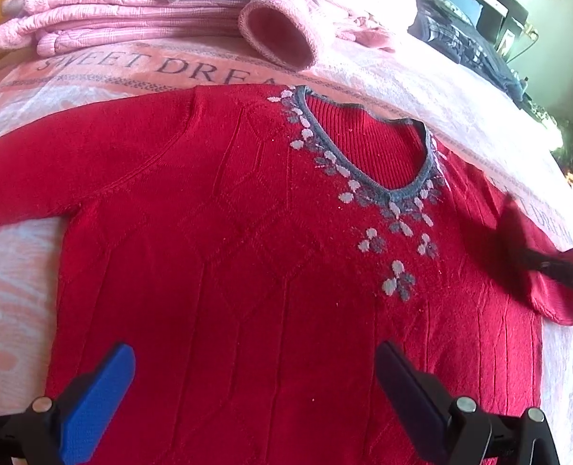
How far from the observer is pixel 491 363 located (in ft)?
0.588

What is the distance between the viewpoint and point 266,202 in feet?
0.660

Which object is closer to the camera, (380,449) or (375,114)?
(380,449)

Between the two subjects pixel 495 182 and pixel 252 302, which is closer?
pixel 252 302

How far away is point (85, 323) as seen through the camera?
12.5 centimetres

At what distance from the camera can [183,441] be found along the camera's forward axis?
0.356 ft

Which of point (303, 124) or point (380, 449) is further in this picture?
point (303, 124)

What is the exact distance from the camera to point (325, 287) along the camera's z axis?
17.5cm

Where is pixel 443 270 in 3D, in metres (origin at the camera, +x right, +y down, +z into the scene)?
(0.127, 0.027, 0.211)

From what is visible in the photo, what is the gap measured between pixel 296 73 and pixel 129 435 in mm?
396

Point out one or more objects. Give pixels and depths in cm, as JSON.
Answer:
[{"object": "loose pink garment", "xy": [278, 32], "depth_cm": 30.9}, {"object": "red knit sweater", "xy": [253, 261], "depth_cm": 17.3}]

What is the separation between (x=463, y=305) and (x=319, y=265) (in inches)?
5.04

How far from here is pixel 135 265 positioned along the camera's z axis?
5.95 inches

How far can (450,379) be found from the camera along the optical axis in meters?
0.164

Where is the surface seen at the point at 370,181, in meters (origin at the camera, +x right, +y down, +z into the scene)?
(0.073, -0.045, 0.242)

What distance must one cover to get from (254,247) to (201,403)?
96 millimetres

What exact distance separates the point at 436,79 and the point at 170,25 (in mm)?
570

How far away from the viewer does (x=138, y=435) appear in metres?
0.103
